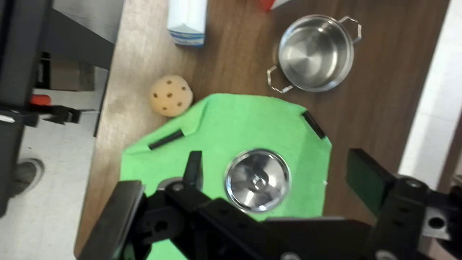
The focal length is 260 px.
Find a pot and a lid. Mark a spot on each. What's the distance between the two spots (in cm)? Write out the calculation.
Pot: pixel (316, 49), depth ≈ 36.5 cm
Lid: pixel (257, 180), depth ≈ 38.3 cm
Offset across the image ≈ 20.0 cm
Depth offset = 38.3 − 36.5 = 1.8 cm
Total distance = √(offset across the image² + depth offset²) = √(20.0² + 1.8²) = 20.1 cm
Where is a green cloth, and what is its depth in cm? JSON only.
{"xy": [231, 124], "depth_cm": 37.4}
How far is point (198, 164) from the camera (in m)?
0.136
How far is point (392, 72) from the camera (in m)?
0.382
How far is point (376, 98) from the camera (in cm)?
38.6
